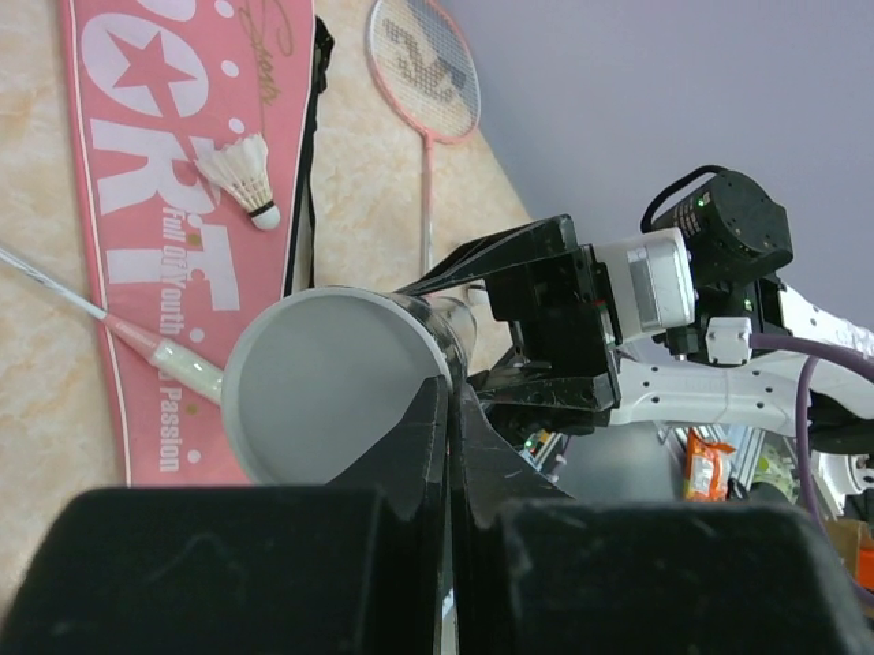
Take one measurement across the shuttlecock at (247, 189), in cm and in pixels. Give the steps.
Actual size ≈ 8.2 cm
Edge pixels: (227, 147), (266, 229)
Apparent size = √((266 - 227)² + (229 - 147)²) = 91 px
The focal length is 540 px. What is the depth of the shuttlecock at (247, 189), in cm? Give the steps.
Distance = focal length × actual size / apparent size = 540 × 8.2 / 91 = 48.7 cm
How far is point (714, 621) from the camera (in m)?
0.029
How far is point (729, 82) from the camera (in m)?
0.650
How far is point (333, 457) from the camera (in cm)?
15.5
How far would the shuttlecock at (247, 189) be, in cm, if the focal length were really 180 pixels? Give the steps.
Distance = focal length × actual size / apparent size = 180 × 8.2 / 91 = 16.2 cm
